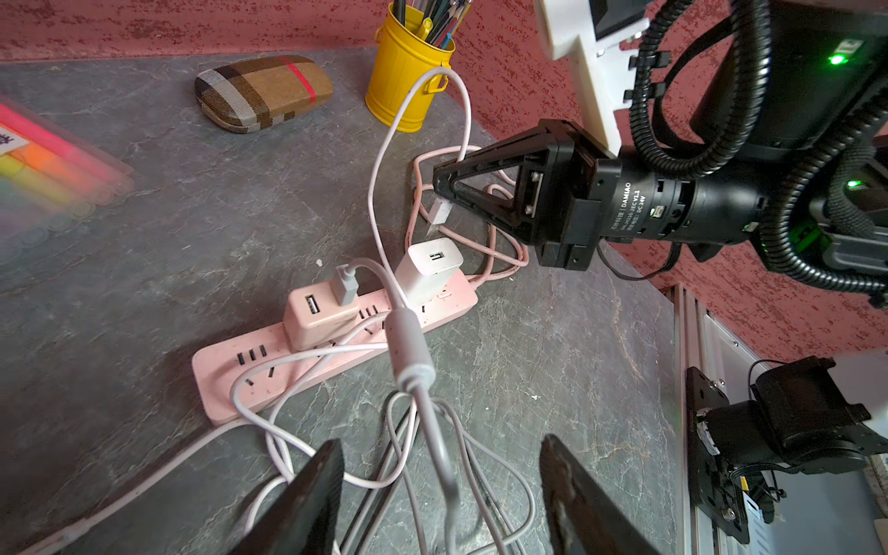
forward gap from the gripper tips along the tool axis to the pink power strip = 9 centimeters.
tool tip to the white adapter seen at <433, 259> = 15 centimeters.
the pink power strip horizontal offset from tool tip = Left: 13 centimeters.
